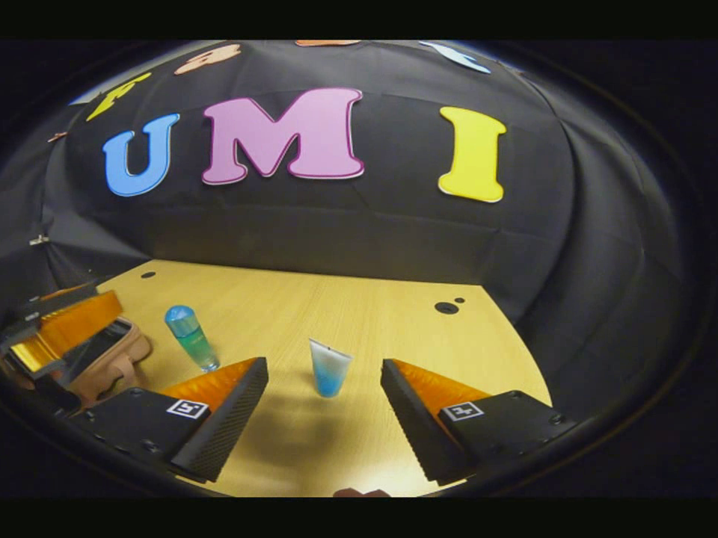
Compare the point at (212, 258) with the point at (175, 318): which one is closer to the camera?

point at (175, 318)

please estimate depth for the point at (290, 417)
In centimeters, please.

20.1

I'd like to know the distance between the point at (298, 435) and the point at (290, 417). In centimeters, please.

3.1

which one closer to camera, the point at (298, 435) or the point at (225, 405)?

point at (225, 405)

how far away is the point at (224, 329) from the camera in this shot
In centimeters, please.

35.2

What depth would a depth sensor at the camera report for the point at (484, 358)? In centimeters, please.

32.3

